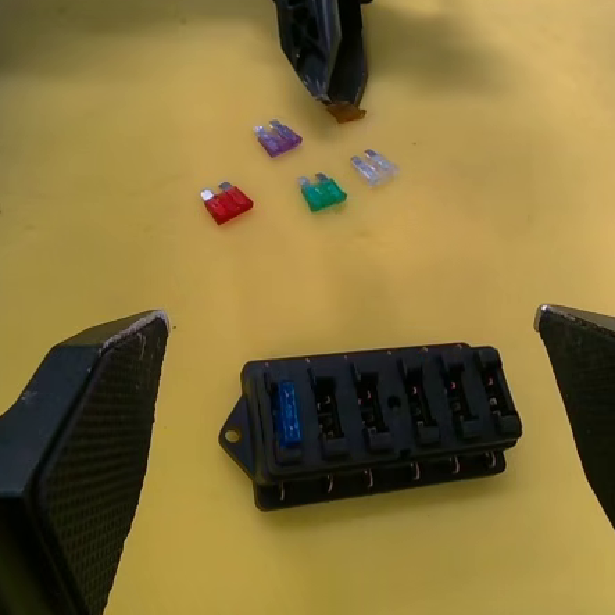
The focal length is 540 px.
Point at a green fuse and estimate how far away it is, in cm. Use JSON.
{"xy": [322, 193], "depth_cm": 24.8}
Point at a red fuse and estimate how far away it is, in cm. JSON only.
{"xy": [228, 203], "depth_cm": 23.5}
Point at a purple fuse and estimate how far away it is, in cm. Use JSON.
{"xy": [278, 138], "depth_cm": 26.2}
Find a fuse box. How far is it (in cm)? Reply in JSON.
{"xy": [379, 419], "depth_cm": 18.0}
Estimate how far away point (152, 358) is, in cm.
9.5
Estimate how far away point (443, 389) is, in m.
0.189
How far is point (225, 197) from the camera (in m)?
0.237
